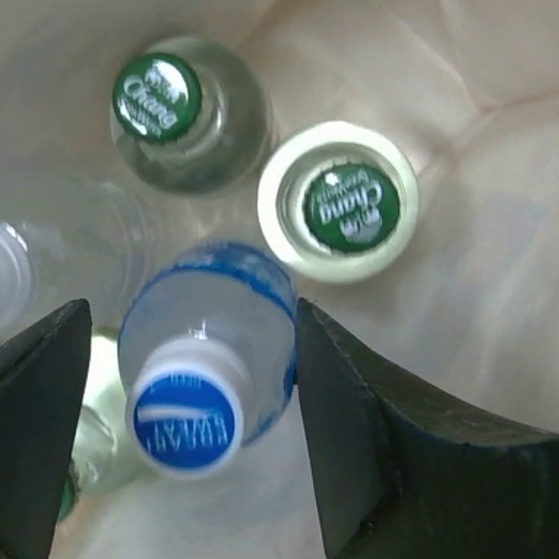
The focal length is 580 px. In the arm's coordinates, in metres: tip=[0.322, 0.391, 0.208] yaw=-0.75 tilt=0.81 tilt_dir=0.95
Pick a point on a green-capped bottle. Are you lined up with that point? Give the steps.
Green-capped bottle: pixel (190, 107)
Spot straight below the gripper: (201, 300)
Offset right in the picture ≈ -0.004 m
Offset up in the picture ≈ 0.057 m
Picture right, in the arm's axes = (cos(yaw), sin(yaw)) = (cos(-0.75), sin(-0.75)) = (0.732, -0.682)
Picture up, in the arm's axes = (-sin(yaw), cos(yaw)) = (0.682, 0.732)
Move = offset right × picture right + offset up × picture up = -0.004 × (0.732, -0.682) + 0.057 × (0.682, 0.732) = (0.036, 0.044) m
Goal = tip + move = (0.322, 0.391) + (0.036, 0.044) = (0.358, 0.435) m
Length of the move = √(0.036² + 0.044²) = 0.057 m
Lined up (within 0.02 m)? 0.057 ≥ 0.02, so no
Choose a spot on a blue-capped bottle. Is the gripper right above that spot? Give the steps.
Blue-capped bottle: pixel (207, 332)
Spot straight below the gripper: (201, 300)
Offset right in the picture ≈ 0.003 m
Offset up in the picture ≈ -0.006 m
Picture right, in the arm's axes = (cos(yaw), sin(yaw)) = (cos(-0.75), sin(-0.75)) = (0.732, -0.682)
Picture up, in the arm's axes = (-sin(yaw), cos(yaw)) = (0.682, 0.732)
Move = offset right × picture right + offset up × picture up = 0.003 × (0.732, -0.682) + (-0.006) × (0.682, 0.732) = (-0.002, -0.006) m
Goal = tip + move = (0.322, 0.391) + (-0.002, -0.006) = (0.320, 0.385) m
Length of the move = √((-0.002)² + (-0.006)²) = 0.006 m
Lined up (within 0.02 m)? 0.006 < 0.02, so yes
